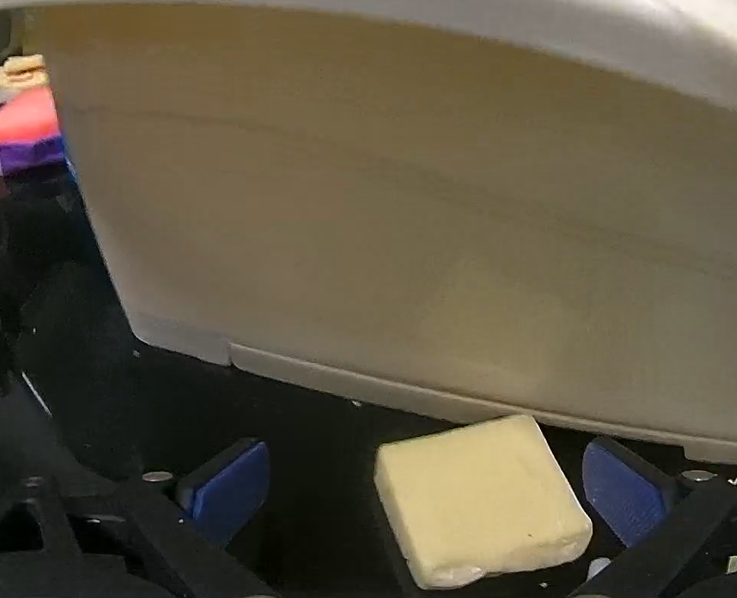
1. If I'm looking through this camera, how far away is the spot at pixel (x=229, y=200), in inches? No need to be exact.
Roughly 6in.
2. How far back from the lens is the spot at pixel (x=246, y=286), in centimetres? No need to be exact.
About 17cm from the camera.
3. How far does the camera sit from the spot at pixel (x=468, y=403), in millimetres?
Looks like 186mm.
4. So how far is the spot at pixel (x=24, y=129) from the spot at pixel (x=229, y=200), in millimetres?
roughly 237mm
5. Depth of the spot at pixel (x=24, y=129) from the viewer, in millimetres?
Looks like 289mm.
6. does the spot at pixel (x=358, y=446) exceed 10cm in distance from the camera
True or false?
true
